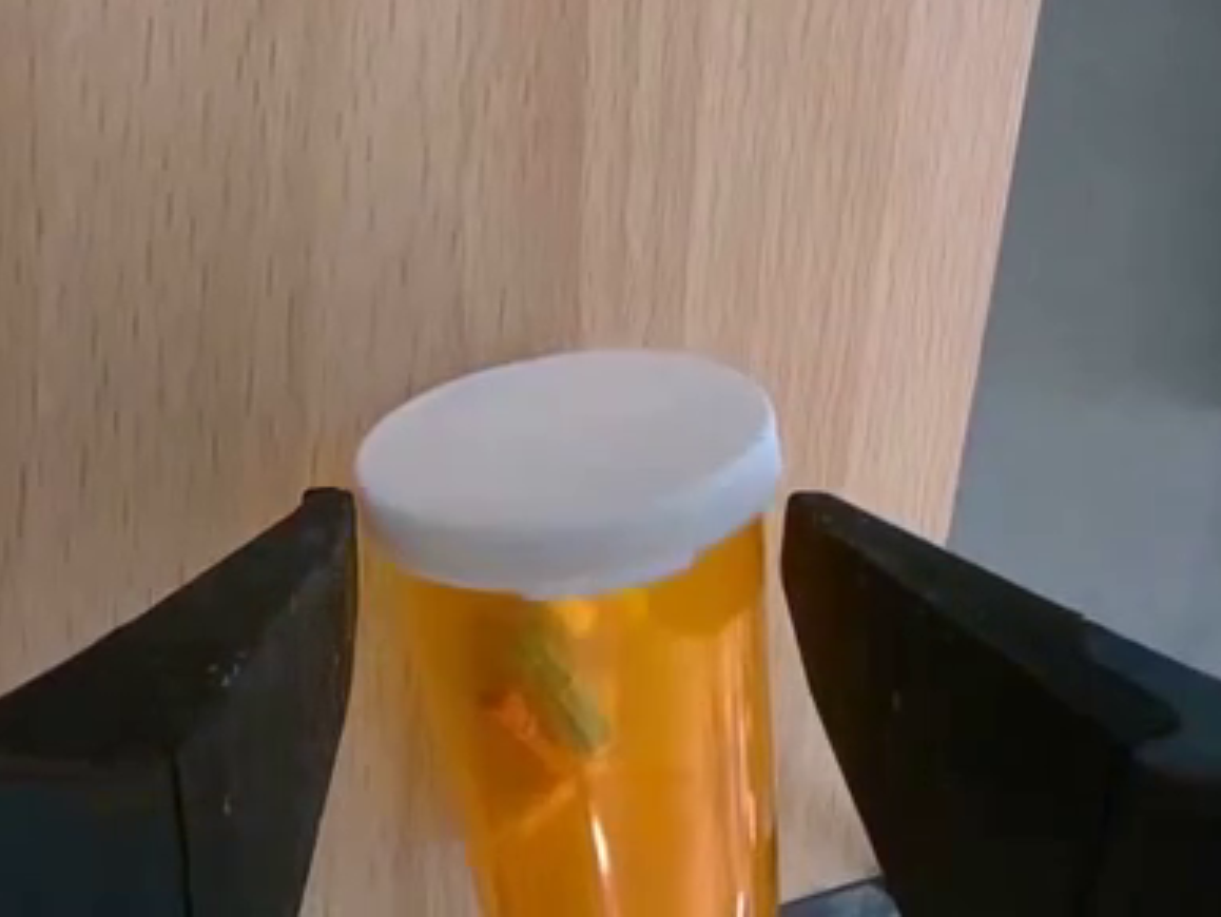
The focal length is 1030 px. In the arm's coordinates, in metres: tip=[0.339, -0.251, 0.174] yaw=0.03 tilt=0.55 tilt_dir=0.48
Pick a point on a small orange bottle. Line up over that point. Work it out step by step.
Small orange bottle: pixel (570, 475)
Where the gripper would land: (589, 526)
Gap right in the image ~ -0.002 m
Gap up in the image ~ 0.005 m
Image right, in the arm's axes = (cos(yaw), sin(yaw)) = (cos(0.03), sin(0.03)) = (1.000, 0.030)
Image up, in the arm's axes = (-sin(yaw), cos(yaw)) = (-0.030, 1.000)
Move = gap right * image right + gap up * image up = -0.002 * (1.000, 0.030) + 0.005 * (-0.030, 1.000) = (-0.002, 0.005) m
New position = tip + move = (0.339, -0.251) + (-0.002, 0.005) = (0.337, -0.246) m
Distance to move = sqrt((-0.002)**2 + 0.005**2) = 0.005 m
Lined up to begin with (within 0.02 m)? 0.005 < 0.02, so yes
